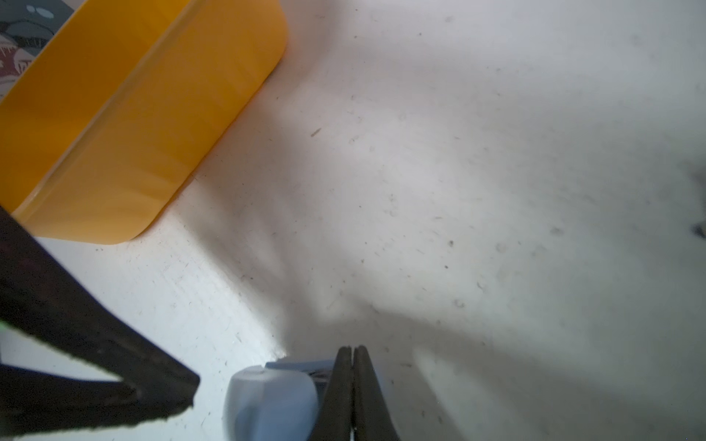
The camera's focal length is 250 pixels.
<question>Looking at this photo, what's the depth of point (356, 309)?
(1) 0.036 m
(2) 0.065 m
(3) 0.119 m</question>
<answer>(3)</answer>
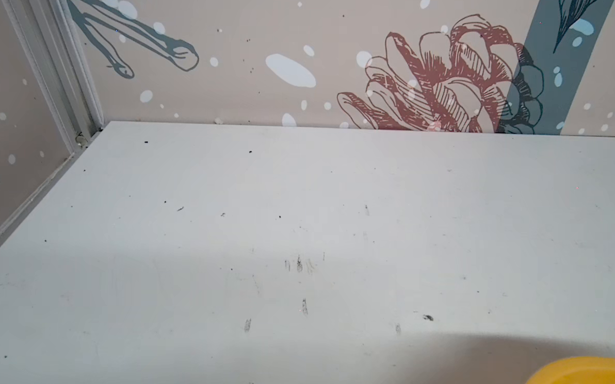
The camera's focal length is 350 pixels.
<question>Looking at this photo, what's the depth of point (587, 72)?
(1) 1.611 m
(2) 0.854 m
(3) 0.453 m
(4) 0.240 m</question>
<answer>(3)</answer>
